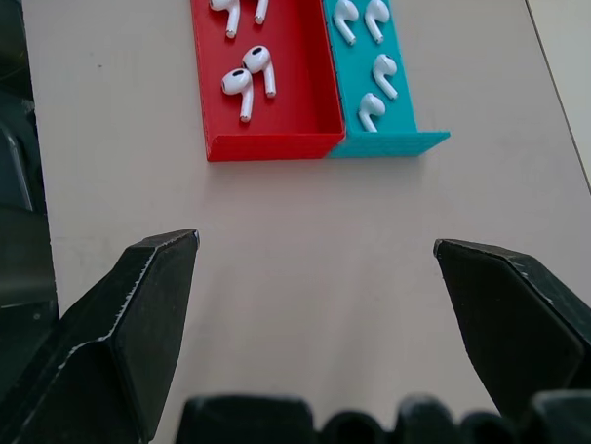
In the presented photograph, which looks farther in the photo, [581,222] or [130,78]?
[581,222]

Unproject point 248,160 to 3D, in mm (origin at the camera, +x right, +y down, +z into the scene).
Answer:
(-27, -35, 221)

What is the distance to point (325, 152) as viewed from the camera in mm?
228

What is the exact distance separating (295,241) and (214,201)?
0.164 ft

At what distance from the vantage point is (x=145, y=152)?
0.678 feet

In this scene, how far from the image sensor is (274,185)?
0.224 m

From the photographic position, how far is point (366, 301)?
0.711ft

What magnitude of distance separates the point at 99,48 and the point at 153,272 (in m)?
0.197

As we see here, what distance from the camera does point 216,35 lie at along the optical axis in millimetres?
234

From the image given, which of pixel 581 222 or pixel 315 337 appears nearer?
pixel 315 337

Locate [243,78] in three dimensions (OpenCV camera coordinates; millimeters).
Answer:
(-30, -82, 219)

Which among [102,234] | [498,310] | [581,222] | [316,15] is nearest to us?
[498,310]

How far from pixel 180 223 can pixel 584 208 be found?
0.305m

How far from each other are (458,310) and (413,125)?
0.194 m

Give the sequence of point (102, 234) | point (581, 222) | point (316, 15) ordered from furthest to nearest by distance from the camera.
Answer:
point (581, 222)
point (316, 15)
point (102, 234)

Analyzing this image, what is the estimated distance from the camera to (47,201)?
0.186 m

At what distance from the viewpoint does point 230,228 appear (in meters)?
0.210

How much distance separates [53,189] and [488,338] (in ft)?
0.647

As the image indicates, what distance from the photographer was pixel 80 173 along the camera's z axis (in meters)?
0.194

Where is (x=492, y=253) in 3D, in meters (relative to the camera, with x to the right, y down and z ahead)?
(0.040, 0.006, 0.078)

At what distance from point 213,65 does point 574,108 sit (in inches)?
12.02

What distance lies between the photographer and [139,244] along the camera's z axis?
0.266ft
